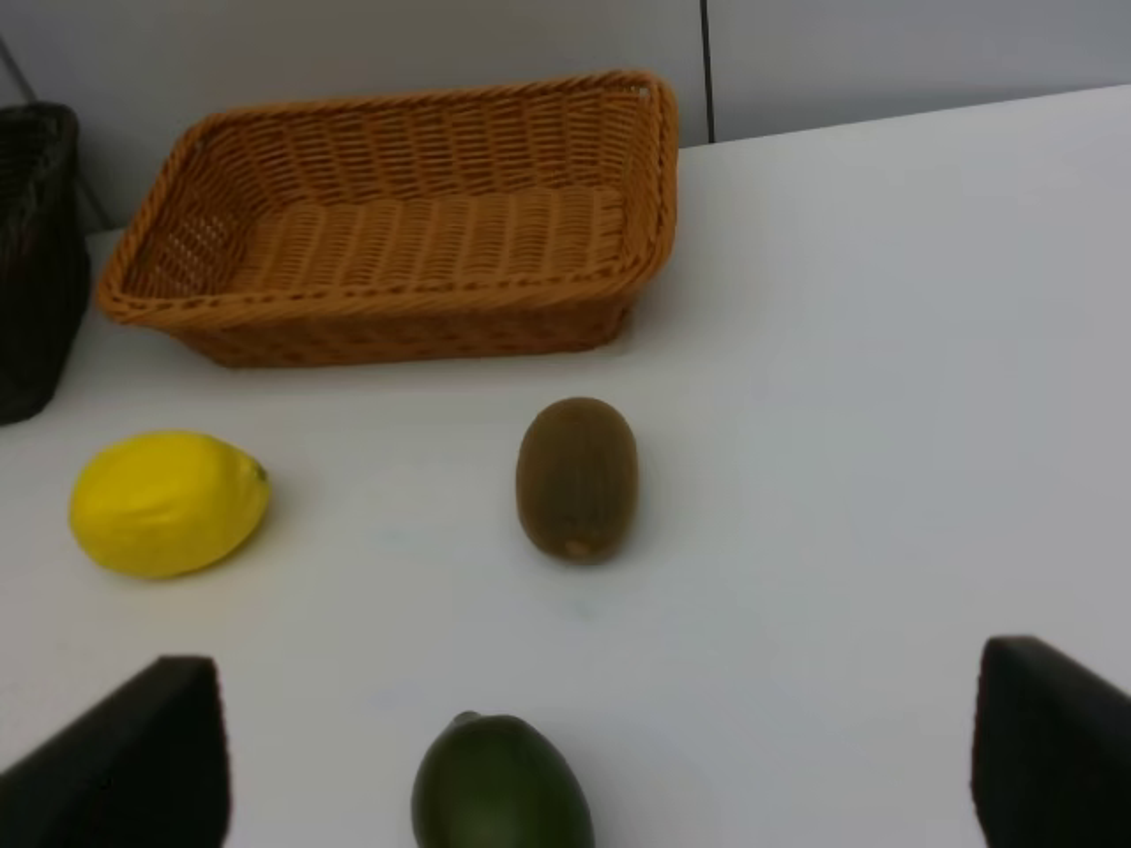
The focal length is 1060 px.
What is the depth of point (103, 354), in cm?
61.3
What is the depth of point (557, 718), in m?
0.413
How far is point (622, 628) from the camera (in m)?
0.436
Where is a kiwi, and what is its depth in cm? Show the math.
Position in the image: (575, 477)
Edge pixels: (516, 480), (638, 480)
Size in the image = 638 - 516 = 122 px
Physical size ≈ 5.2 cm
Depth = focal length · physical size / size in the image = 1060 · 5.2 / 122 = 45.2 cm
